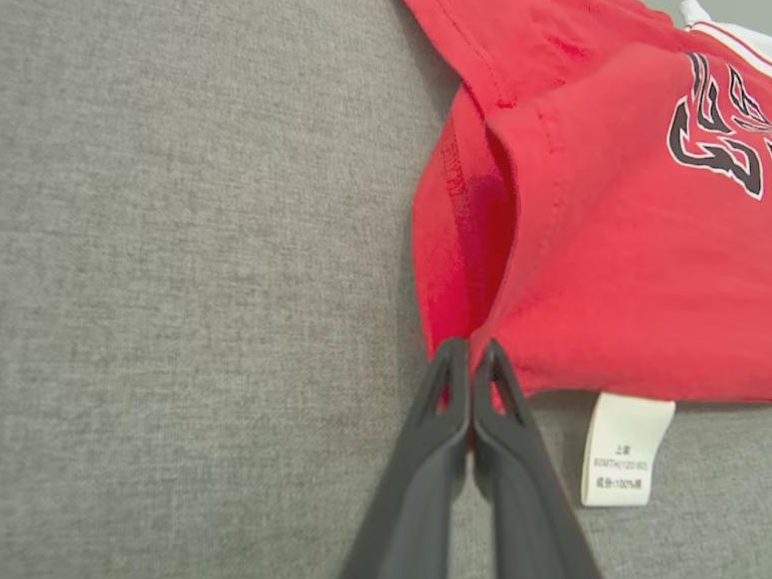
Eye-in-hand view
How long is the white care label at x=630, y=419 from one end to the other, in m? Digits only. 0.035
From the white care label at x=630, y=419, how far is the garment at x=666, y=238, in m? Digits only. 0.087
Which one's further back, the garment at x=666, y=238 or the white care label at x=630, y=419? garment
